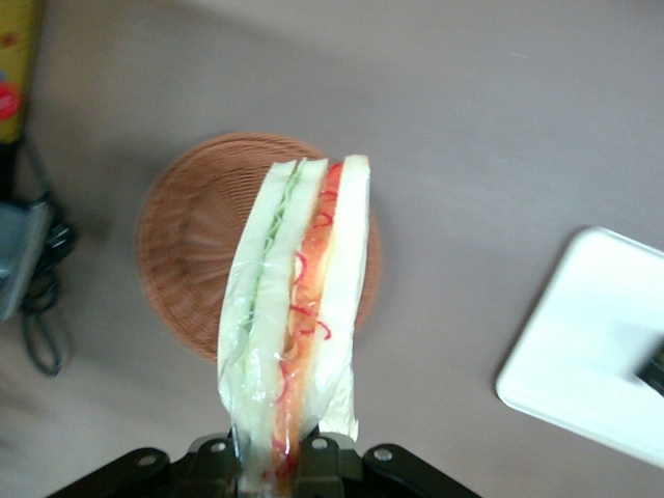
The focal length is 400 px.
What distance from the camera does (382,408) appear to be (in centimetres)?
56.7

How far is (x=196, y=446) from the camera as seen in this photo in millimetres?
112

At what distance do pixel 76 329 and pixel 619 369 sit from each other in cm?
74.9

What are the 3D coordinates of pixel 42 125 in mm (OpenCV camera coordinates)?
(-373, -165, 509)

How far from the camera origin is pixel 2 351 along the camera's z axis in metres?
0.578

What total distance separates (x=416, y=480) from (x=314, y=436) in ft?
0.107

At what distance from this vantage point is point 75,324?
22.22 inches

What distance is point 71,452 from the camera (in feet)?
1.999

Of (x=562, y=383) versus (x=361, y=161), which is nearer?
(x=361, y=161)

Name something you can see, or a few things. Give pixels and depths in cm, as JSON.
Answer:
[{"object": "sandwich", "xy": [295, 311], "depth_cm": 12.7}, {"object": "empty basket", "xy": [192, 244], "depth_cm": 52.0}, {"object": "tray", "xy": [581, 352], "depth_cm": 53.2}]

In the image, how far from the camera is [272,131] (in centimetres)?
49.8

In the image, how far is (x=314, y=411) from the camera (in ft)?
0.393

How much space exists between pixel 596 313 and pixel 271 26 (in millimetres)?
543

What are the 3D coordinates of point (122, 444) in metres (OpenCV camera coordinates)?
(-0.319, 0.287, 0.602)

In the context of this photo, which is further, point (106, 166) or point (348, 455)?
point (106, 166)

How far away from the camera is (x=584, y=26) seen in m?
0.456

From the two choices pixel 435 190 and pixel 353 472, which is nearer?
pixel 353 472

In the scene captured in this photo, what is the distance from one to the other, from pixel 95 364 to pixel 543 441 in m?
0.646
